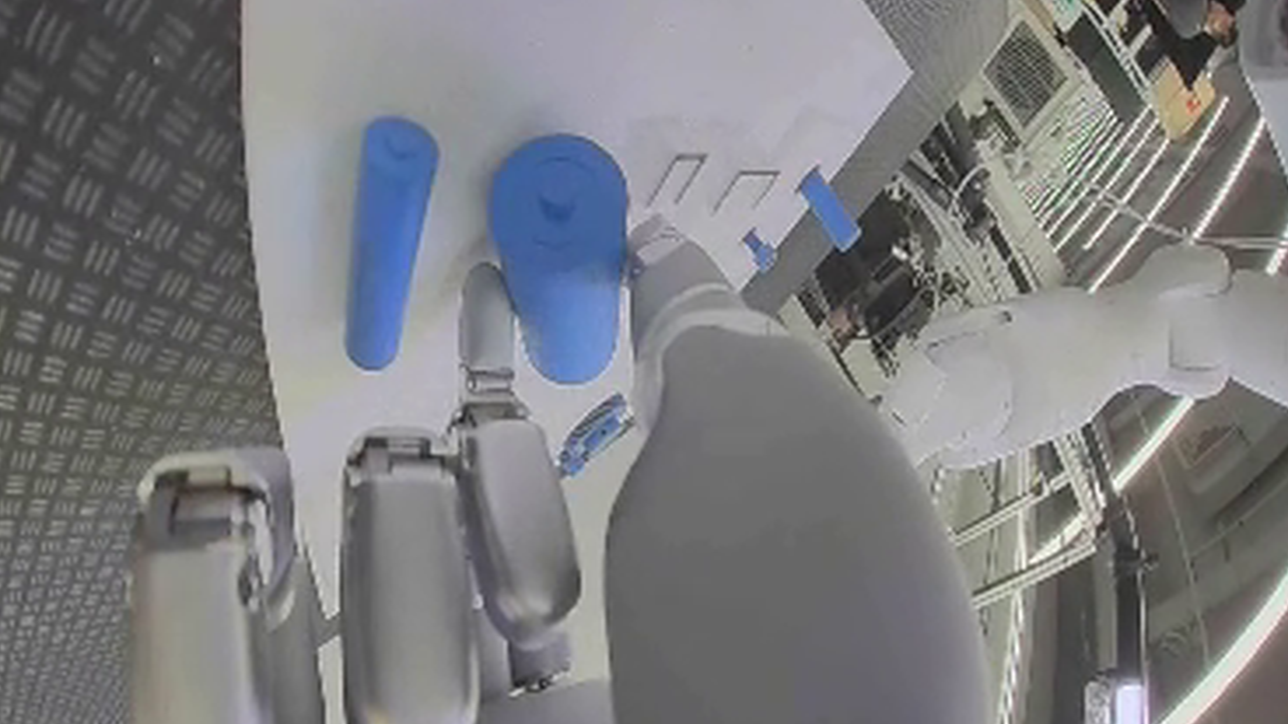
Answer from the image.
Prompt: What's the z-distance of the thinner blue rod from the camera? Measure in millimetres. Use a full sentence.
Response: The distance between the lens and the thinner blue rod is 84 millimeters.

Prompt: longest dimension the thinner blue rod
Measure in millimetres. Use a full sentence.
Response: The physical length of the thinner blue rod comes to roughly 50 millimeters.

